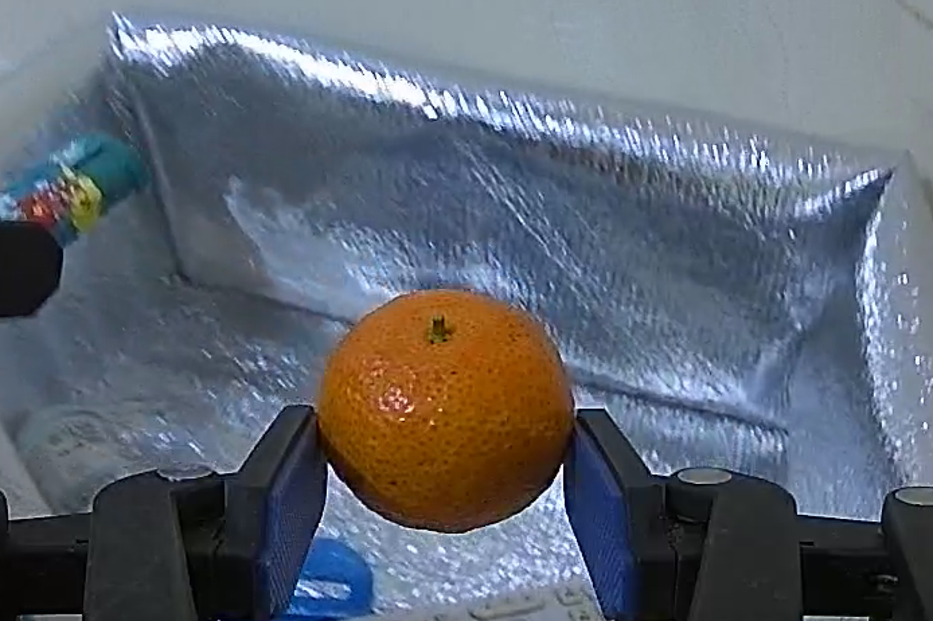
Question: Suppose the foil-lined bag at (x=746, y=292) and a cup placed at the exact middle of the image trade positions. Which way does the foil-lined bag at (x=746, y=292) travel, right or left?
Answer: left

Question: To move the foil-lined bag at (x=746, y=292) farther from the middle of the picture, which way would it have to go, right or left?
Answer: right

